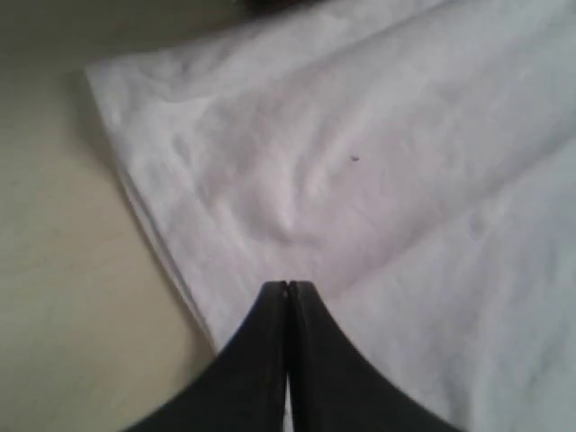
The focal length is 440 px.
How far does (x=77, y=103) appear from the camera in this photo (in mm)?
184

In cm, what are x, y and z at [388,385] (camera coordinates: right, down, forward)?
(1.6, 3.0, 7.1)

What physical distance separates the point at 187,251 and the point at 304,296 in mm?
92

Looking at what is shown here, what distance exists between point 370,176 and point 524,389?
112 mm

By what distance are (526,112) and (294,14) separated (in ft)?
0.365

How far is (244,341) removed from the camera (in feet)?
0.279

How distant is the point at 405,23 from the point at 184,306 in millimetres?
154

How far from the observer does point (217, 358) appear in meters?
0.080

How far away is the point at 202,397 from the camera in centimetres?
6.6

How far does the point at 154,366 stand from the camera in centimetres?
18.2

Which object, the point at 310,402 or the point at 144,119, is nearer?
the point at 310,402

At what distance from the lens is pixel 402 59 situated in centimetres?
19.5

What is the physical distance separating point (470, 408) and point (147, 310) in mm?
141

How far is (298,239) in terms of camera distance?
188 millimetres

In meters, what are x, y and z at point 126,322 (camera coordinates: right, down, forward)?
(-0.065, 0.052, 0.182)

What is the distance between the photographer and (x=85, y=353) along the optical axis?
7.10 inches

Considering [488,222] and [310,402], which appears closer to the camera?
[310,402]

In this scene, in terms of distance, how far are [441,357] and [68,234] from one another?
163 millimetres

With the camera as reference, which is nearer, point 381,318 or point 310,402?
point 310,402

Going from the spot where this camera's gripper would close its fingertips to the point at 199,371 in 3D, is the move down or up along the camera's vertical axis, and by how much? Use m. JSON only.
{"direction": "down", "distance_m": 0.040}

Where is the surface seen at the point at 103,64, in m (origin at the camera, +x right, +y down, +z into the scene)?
(-0.076, -0.055, 0.185)

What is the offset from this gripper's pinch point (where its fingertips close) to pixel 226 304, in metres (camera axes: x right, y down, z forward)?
(-0.027, 0.013, 0.065)

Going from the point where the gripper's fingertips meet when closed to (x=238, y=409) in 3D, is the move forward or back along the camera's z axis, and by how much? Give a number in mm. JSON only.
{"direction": "back", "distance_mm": 57}

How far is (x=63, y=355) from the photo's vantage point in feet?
0.590

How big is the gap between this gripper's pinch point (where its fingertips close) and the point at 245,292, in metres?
0.069
